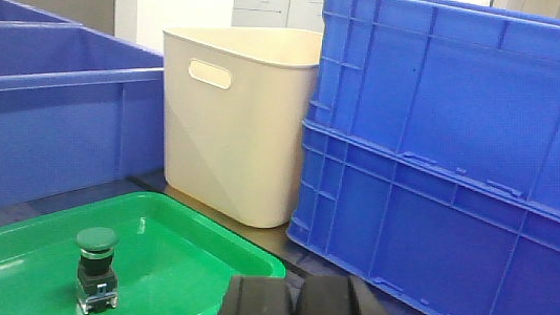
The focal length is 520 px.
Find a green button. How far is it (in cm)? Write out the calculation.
Position in the image: (100, 237)
Edges: (77, 238), (117, 238)
Size in pixels = 117 - 77 = 40 px
True size ~ 3.5 cm
Depth = focal length * true size / size in pixels = 520 * 3.5 / 40 = 45.5 cm
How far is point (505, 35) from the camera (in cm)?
46.8
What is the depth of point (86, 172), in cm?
73.1
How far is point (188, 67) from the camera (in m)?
0.679
